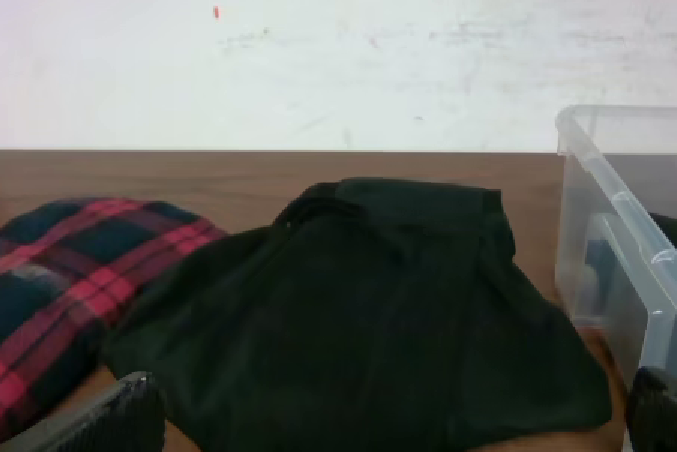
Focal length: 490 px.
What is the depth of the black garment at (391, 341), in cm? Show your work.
Actual size ≈ 21.9 cm
Endpoints: (200, 449), (520, 270)
Size in the image = √((520 − 200)² + (449 − 270)²) = 367 px
Distance from the camera = focal length × actual size ÷ size in the image = 490 × 21.9 ÷ 367 = 29.2 cm
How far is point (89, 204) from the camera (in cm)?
38.9
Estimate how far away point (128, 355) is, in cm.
26.9
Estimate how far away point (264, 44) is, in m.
0.55
